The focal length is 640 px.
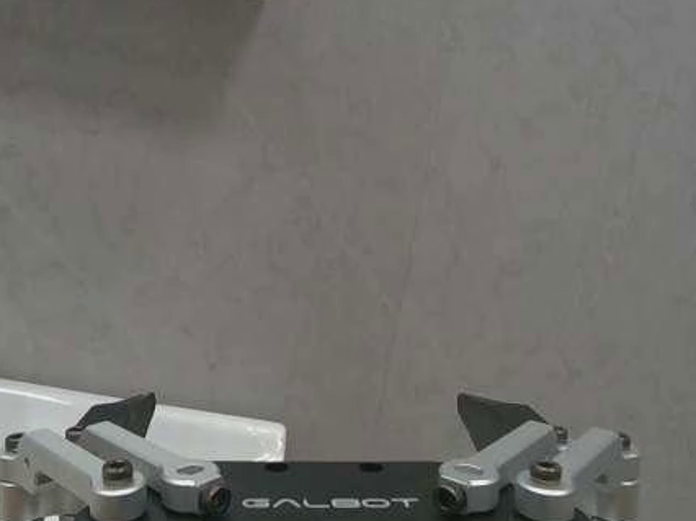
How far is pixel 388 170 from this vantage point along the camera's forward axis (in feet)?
1.837

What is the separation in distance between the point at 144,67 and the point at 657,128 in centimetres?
44.6

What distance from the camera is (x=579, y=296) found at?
23.60 inches

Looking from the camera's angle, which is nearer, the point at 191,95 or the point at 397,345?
the point at 191,95

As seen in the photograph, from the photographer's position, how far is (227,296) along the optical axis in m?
0.554

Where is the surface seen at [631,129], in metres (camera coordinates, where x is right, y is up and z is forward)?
(0.245, 0.114, 0.584)

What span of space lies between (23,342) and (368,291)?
30.7 cm

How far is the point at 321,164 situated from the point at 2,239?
0.923ft

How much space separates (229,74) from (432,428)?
0.366 meters

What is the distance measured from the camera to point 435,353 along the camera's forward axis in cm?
59.1

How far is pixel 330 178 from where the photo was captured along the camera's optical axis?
55.4cm

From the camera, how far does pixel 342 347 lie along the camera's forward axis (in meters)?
0.578

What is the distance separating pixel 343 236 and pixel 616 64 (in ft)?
0.909

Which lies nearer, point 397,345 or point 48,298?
point 48,298

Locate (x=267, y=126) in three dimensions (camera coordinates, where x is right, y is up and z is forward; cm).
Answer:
(-7.0, 11.4, 53.9)

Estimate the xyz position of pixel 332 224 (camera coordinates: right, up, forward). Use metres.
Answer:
(-0.015, 0.031, 0.560)

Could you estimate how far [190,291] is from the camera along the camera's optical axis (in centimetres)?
54.8

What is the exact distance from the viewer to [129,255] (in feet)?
1.757

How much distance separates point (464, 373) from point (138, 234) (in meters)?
0.319

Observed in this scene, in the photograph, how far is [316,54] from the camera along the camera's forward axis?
53.7 centimetres
